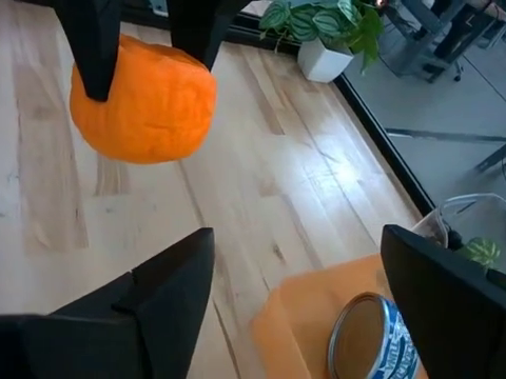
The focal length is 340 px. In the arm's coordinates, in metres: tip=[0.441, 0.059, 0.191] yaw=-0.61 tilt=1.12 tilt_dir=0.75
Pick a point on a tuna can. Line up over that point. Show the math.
Tuna can: at (372, 353)
Spot straight below the gripper: (181, 378)
Gap right in the picture ≈ 0.128 m
Gap up in the picture ≈ 0.015 m
Picture right, in the arm's axes = (cos(yaw), sin(yaw)) = (cos(-0.61), sin(-0.61)) = (0.820, -0.573)
Picture up, in the arm's axes = (-sin(yaw), cos(yaw)) = (0.573, 0.820)
Move = gap right × picture right + gap up × picture up = 0.128 × (0.820, -0.573) + 0.015 × (0.573, 0.820) = (0.114, -0.061) m
Goal = tip + move = (0.441, 0.059) + (0.114, -0.061) = (0.555, -0.002) m
Distance to move = √(0.114² + (-0.061)²) = 0.129 m
Already lined up (within 0.02 m)? 0.129 ≥ 0.02, so no
